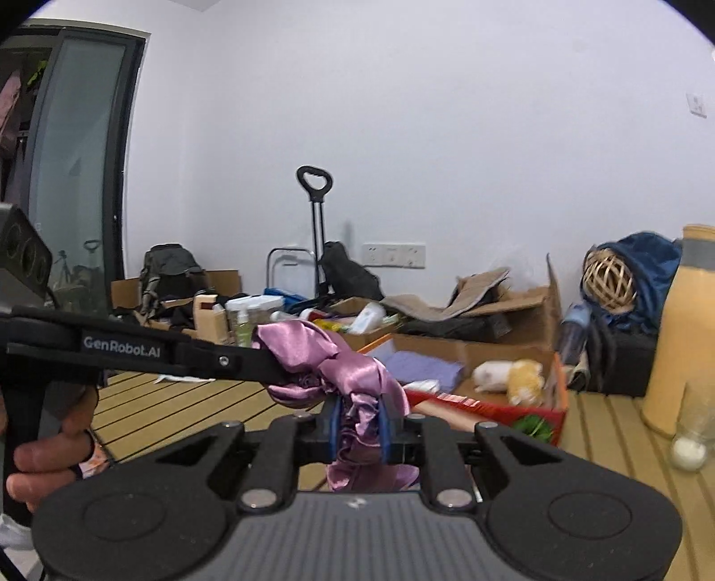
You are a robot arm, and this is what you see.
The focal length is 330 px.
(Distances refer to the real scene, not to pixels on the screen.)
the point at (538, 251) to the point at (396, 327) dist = 608 mm
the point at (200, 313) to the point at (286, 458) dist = 749 mm
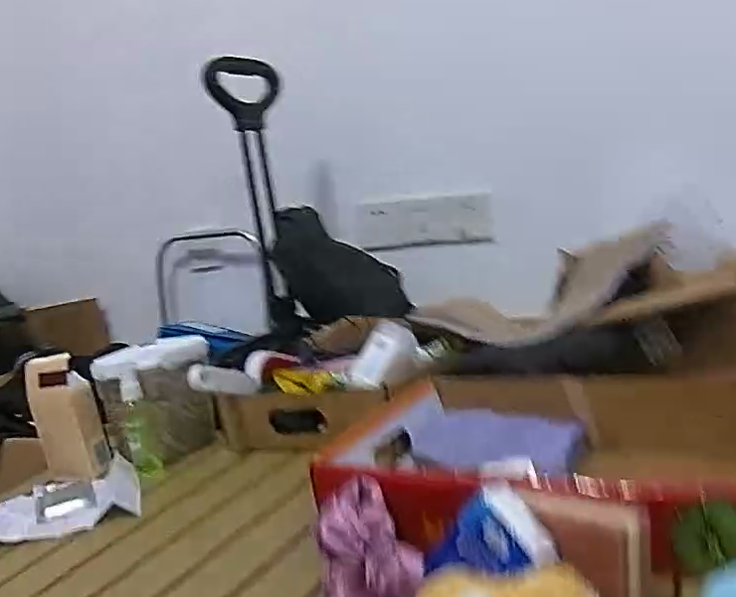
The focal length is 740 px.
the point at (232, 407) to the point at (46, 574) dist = 298 mm
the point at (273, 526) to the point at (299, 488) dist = 86 mm
